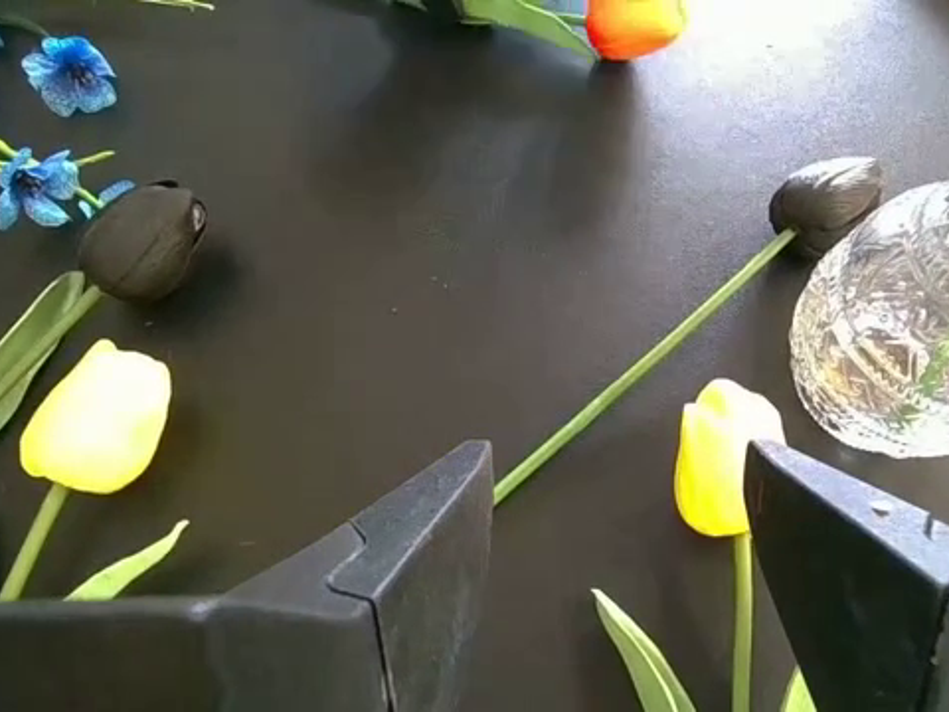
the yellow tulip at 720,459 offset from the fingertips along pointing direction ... 7.4 cm
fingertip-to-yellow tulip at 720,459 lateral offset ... 3.6 cm to the right
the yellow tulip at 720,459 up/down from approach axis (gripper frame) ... 4.1 cm down
